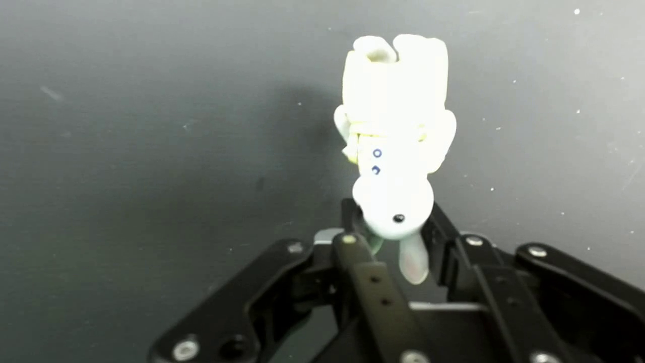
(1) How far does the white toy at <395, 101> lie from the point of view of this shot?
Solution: 143mm.
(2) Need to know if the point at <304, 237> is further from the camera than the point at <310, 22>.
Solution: Yes.
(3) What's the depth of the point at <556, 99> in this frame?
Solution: 233mm.
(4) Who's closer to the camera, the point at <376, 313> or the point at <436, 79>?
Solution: The point at <376, 313>.
